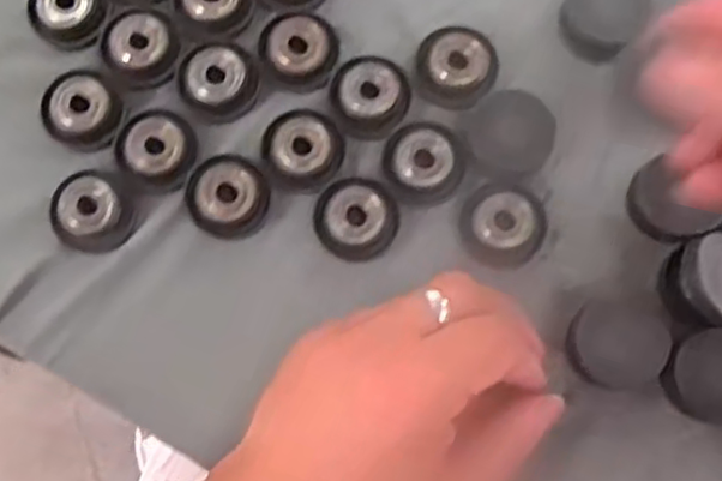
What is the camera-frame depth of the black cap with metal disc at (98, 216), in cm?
30.1
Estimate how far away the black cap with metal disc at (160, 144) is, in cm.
30.4
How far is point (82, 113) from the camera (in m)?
0.305
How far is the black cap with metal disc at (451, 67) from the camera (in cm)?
30.9
